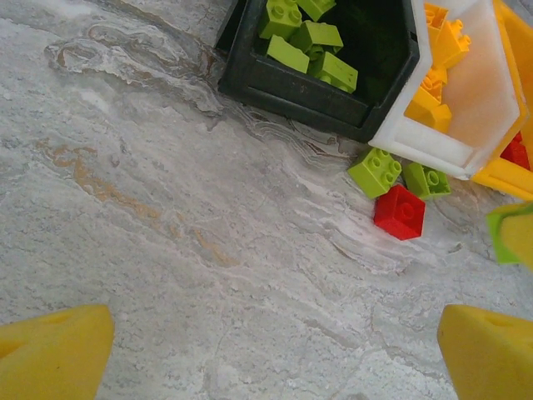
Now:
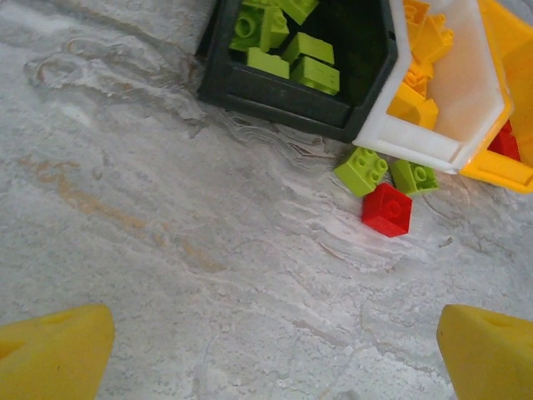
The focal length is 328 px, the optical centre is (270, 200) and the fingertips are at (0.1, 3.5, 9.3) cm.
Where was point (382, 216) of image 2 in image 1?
[396, 218]
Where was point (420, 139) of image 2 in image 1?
[435, 143]
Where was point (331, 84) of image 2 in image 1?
[349, 82]
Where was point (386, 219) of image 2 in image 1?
[400, 221]
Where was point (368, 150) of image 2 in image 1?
[383, 151]
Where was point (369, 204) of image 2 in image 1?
[382, 206]
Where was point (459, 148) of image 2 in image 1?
[472, 154]
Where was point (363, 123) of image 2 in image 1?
[381, 124]
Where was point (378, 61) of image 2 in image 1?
[398, 62]
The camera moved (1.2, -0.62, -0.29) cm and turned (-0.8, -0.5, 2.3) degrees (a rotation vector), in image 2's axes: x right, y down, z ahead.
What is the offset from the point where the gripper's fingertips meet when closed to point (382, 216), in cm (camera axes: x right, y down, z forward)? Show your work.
Match in image 1: (396, 218)
Lens distortion: small
Corrected for the turn = (396, 218) rotated by (0.8, 0.5, -2.3) degrees = (400, 208)
Disparity in x = 400 − 382 = 18 px
Pixels from centre = 400 − 270 = 130 px
Depth = (focal length × move right − pixels from centre × move ahead) / disparity = (328 × 1.2 − 130 × (-0.29)) / 18 = (393.6 − (-37.7)) / 18 = 431.3 / 18 = 24.0 cm
Right of the camera = (x − centre x) × depth / focal length = (382 − 270) × 24.0 / 328 = 8.2 cm
Down from the camera = (y − centre y) × depth / focal length = (216 − 200) × 24.0 / 328 = 1.2 cm
From the fingertips = (right, down, depth) − fingertips = (8.2, 1.2, 24.0) − (0.1, 3.5, 9.3) = (8.1, -2.3, 14.7) cm
Between the fingers? no
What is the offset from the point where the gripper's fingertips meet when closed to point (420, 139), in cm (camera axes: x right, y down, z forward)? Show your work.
Match in image 1: (435, 143)
Lens distortion: small
Corrected for the turn = (435, 143) rotated by (0.8, 0.5, -2.3) degrees = (437, 131)
Disparity in x = 437 − 420 = 17 px
Pixels from centre = 437 − 270 = 167 px
Depth = (focal length × move right − pixels from centre × move ahead) / disparity = (328 × 1.2 − 167 × (-0.29)) / 17 = (393.6 − (-48.43)) / 17 = 442.03 / 17 = 26.0 cm
Right of the camera = (x − centre x) × depth / focal length = (420 − 270) × 26.0 / 328 = 11.9 cm
Down from the camera = (y − centre y) × depth / focal length = (139 − 200) × 26.0 / 328 = -4.8 cm
From the fingertips = (right, down, depth) − fingertips = (11.9, -4.8, 26.0) − (0.1, 3.5, 9.3) = (11.8, -8.3, 16.7) cm
Between the fingers? no
